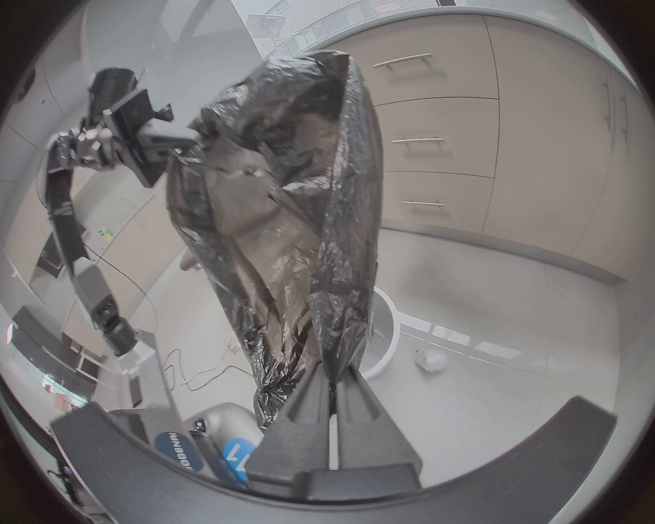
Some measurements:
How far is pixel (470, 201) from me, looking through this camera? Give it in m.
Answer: 0.460
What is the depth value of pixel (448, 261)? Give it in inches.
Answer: 24.6
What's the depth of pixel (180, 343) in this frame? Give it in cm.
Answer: 84.0
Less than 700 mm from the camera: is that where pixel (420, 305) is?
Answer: yes
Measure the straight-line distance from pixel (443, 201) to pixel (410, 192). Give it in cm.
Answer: 12.0
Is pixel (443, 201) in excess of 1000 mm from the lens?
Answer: no
